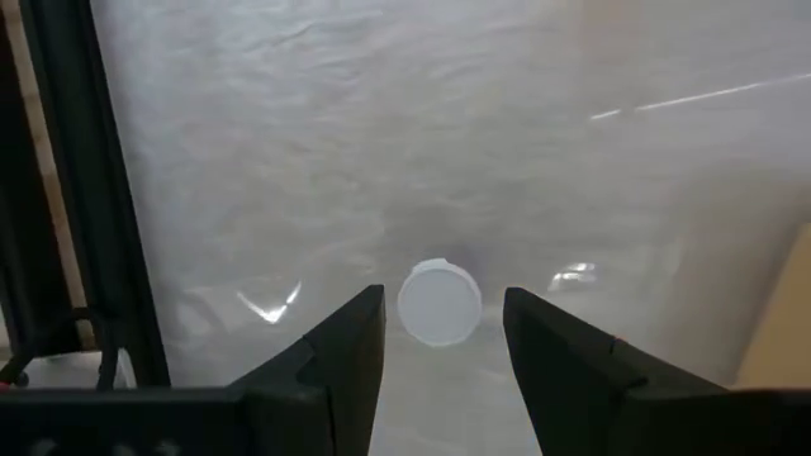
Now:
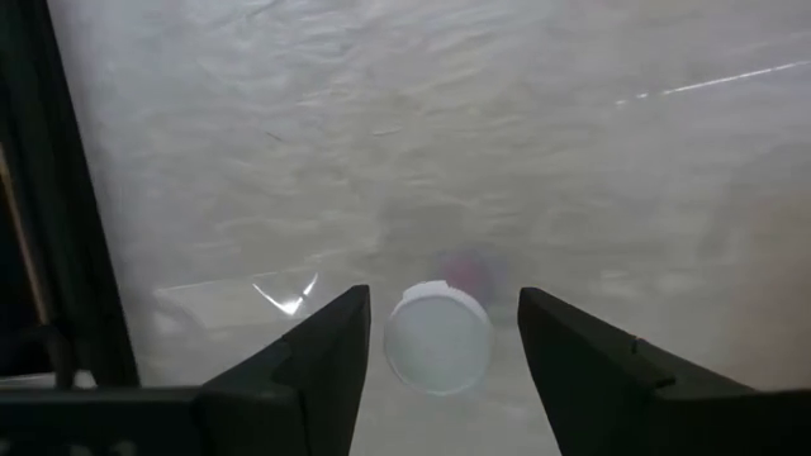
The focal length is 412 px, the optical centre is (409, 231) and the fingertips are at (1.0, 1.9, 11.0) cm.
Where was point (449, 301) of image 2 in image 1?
[448, 273]
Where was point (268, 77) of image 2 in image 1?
[289, 96]
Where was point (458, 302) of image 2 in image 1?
[455, 273]
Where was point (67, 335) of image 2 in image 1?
[103, 318]
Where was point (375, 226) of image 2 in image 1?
[379, 223]
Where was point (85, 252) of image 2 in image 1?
[122, 245]
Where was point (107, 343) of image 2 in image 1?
[138, 327]
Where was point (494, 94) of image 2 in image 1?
[483, 113]
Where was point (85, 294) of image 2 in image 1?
[121, 282]
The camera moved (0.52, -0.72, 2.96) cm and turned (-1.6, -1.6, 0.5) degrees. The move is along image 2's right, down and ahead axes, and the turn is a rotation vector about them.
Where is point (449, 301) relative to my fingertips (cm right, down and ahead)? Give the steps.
Same point in image 1: (448, 273)
Lens distortion: small
Without the rotation = (448, 273) rotated by (1.6, 1.6, -0.5) degrees = (460, 261)
Shift in y = 261 - 301 = -40 px
Pixels from centre = 261 - 231 = 30 px
Depth = (focal length * move down - pixels from centre * move ahead) / shift = (412 * (-0.72) - 30 * 2.96) / (-40) = (-296.64 - 88.8) / (-40) = -385.44 / (-40) = 9.6 cm
Right of the camera = (x - centre x) * depth / focal length = (449 - 409) * 9.6 / 412 = 0.9 cm
Down from the camera = (y - centre y) * depth / focal length = (301 - 231) * 9.6 / 412 = 1.6 cm
Offset = (right, down, depth) - fingertips = (0.9, 1.6, 9.6) - (1.0, 1.9, 11.0) = (-0.1, -0.3, -1.4) cm
Between the fingers? yes
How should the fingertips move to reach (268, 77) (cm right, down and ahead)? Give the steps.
Same point in image 1: (289, 96)
Lens distortion: small
Without the rotation = (289, 96) rotated by (1.6, 1.6, -0.5) degrees = (299, 85)
Shift in x = 299 - 268 = 31 px
Pixels from centre = 299 - 409 = -110 px
Depth = (focal length * move right - pixels from centre * move ahead) / shift = (412 * 0.52 - (-110) * 2.96) / 31 = (214.24 - (-325.6)) / 31 = 539.84 / 31 = 17.4 cm
Right of the camera = (x - centre x) * depth / focal length = (268 - 409) * 17.4 / 412 = -6.0 cm
Down from the camera = (y - centre y) * depth / focal length = (77 - 231) * 17.4 / 412 = -6.5 cm
Offset = (right, down, depth) - fingertips = (-6.0, -6.5, 17.4) - (1.0, 1.9, 11.0) = (-7.0, -8.4, 6.4) cm
Between the fingers? no
